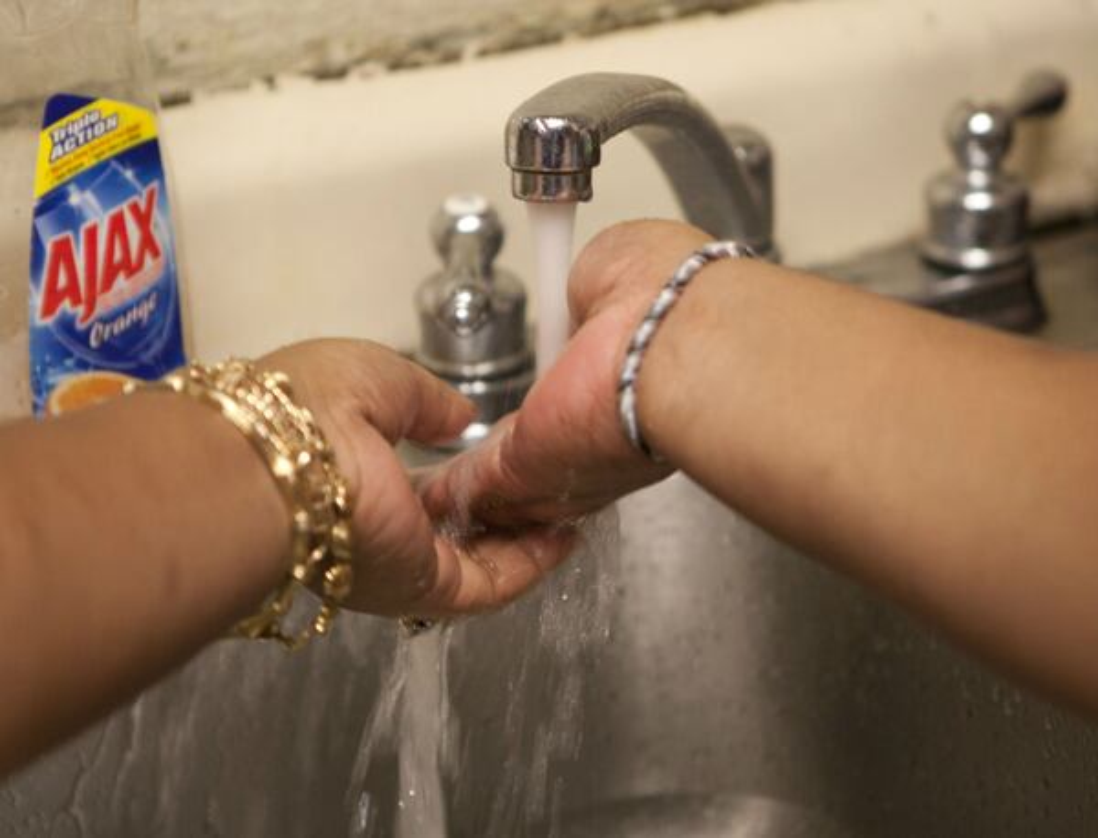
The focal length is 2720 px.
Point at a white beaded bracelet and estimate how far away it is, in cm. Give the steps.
Pixel: (650, 333)
Endpoints: (623, 429), (710, 242)
Size in the image = √((710 - 623)² + (429 - 242)²) = 206 px
Actual size ≈ 5.6 cm
Distance = focal length × actual size / size in the image = 2720 × 5.6 / 206 = 73.9 cm
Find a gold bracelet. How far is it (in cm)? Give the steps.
Pixel: (293, 480)
Endpoints: (235, 359), (330, 626)
Size in the image = √((330 - 235)² + (626 - 359)²) = 283 px
Actual size ≈ 7.4 cm
Distance = focal length × actual size / size in the image = 2720 × 7.4 / 283 = 71.1 cm
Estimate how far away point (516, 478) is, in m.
0.79
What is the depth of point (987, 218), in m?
1.04
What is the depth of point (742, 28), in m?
1.05
